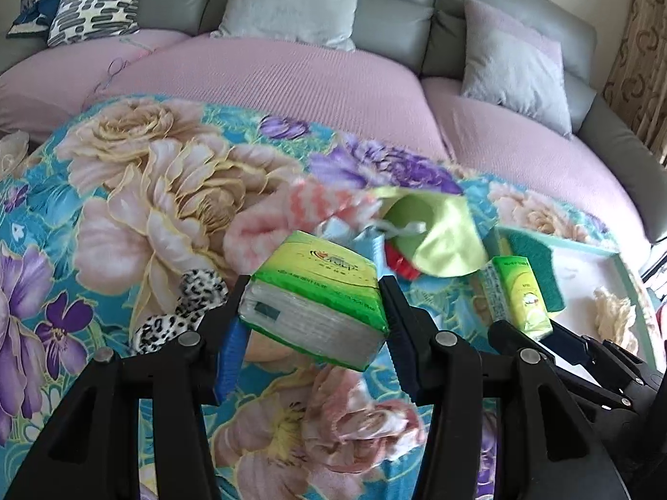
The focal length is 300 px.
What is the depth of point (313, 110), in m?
0.461
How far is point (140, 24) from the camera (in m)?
0.841
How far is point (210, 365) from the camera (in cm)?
7.0
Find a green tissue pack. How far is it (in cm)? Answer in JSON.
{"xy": [314, 298], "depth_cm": 9.2}
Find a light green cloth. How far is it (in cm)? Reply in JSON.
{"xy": [451, 248], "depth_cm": 26.5}
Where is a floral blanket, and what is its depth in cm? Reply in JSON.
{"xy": [80, 248], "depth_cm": 21.2}
